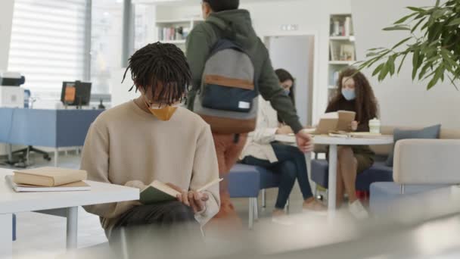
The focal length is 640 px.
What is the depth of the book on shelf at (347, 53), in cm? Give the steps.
Opposite edges: (347, 44), (347, 61)
Physical span ≈ 27.0 cm
Span in pixels = 61 - 44 = 17 px
Depth = focal length × physical span / span in pixels = 640 × 27.0 / 17 = 1016.5 cm
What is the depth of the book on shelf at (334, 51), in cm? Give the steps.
Opposite edges: (333, 40), (333, 61)
Physical span ≈ 32.1 cm
Span in pixels = 61 - 40 = 21 px
Depth = focal length × physical span / span in pixels = 640 × 32.1 / 21 = 978.3 cm
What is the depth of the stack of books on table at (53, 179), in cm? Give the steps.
Opposite edges: (6, 178), (87, 177)
Physical span ≈ 22.4 cm
Span in pixels = √((87 - 6)² + (178 - 177)²) = 81 px
Depth = focal length × physical span / span in pixels = 640 × 22.4 / 81 = 177.0 cm
